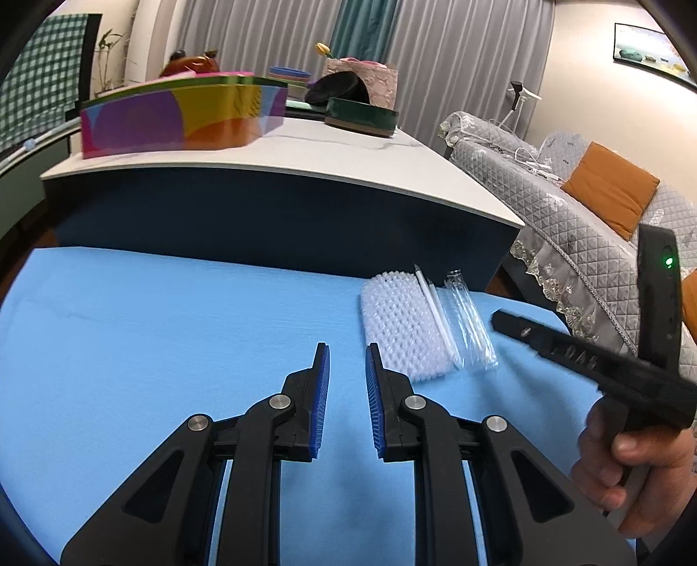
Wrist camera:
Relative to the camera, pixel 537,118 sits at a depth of 148.5 centimeters.
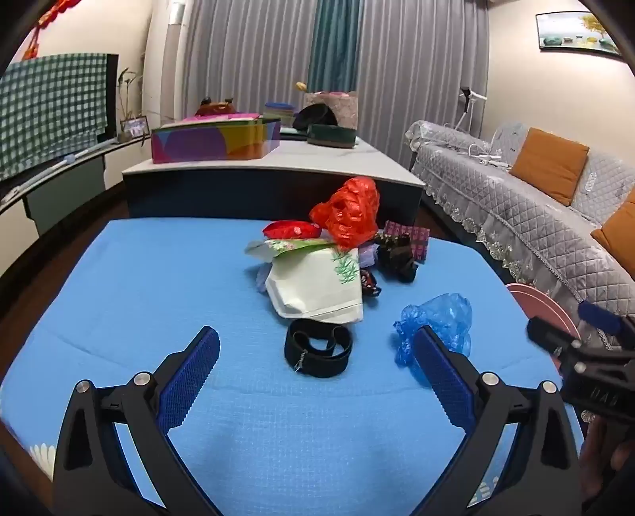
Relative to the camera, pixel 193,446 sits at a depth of 12.0 centimeters.
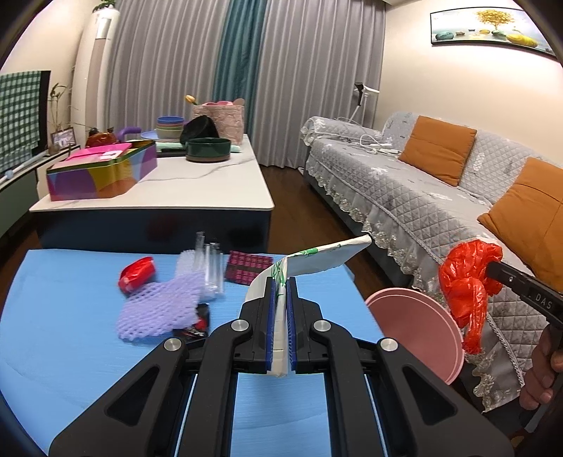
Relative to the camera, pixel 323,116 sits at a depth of 200.8 centimeters.
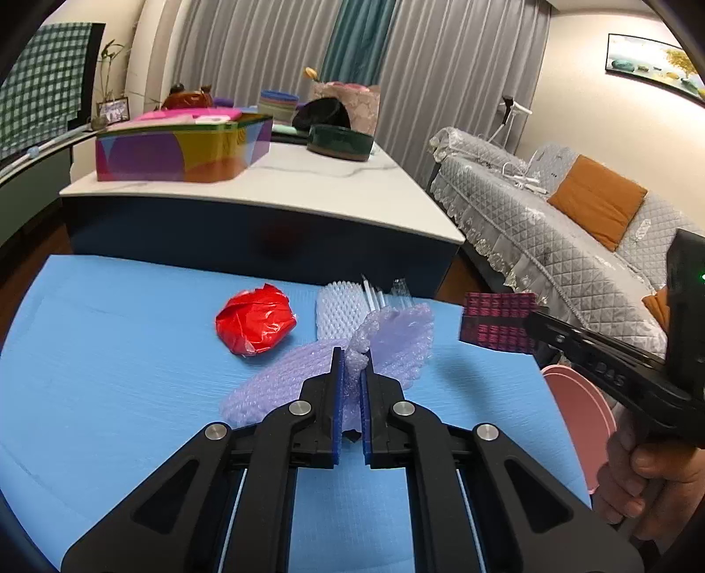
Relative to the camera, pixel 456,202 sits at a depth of 125.4 centimeters.
